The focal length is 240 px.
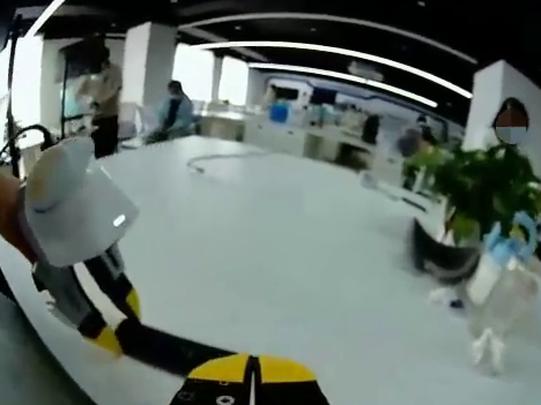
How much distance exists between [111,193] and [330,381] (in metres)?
0.259

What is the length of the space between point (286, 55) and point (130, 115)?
365.5 centimetres

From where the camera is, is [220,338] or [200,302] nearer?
[220,338]

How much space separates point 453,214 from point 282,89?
532.8 cm

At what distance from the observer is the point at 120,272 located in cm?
20.2

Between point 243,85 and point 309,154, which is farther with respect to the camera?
point 243,85

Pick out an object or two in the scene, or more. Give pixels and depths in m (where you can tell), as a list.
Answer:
- remote [173,344]: 0.195 m
- clear bottle [497,302]
- potted plant [474,200]

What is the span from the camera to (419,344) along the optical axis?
0.246 m

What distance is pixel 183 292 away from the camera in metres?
0.283

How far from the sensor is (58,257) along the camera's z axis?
106mm

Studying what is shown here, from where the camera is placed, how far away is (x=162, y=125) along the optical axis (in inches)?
102.27

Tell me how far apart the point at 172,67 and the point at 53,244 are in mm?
4698

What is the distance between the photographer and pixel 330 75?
4.731m

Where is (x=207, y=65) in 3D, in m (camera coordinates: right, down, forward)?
(-1.289, -3.089, 4.668)

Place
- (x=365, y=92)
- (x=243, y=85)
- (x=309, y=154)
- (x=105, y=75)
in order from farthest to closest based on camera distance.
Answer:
(x=243, y=85)
(x=365, y=92)
(x=309, y=154)
(x=105, y=75)

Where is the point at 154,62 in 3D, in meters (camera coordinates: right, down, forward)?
(-1.847, -2.444, 3.301)

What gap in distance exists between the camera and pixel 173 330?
0.227m

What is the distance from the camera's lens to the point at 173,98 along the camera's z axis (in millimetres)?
2507
